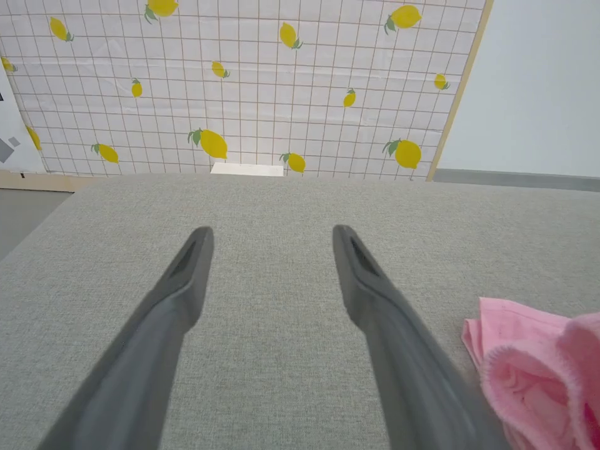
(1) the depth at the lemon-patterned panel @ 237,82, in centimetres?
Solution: ~77.5 cm.
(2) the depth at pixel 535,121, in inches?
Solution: ~42.7 in.
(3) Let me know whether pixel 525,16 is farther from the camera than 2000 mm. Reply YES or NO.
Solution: NO.
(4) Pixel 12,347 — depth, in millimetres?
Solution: ~196 mm.
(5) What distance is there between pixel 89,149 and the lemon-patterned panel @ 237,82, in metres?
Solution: ~0.499 m.
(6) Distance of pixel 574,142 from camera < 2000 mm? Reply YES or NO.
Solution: YES.
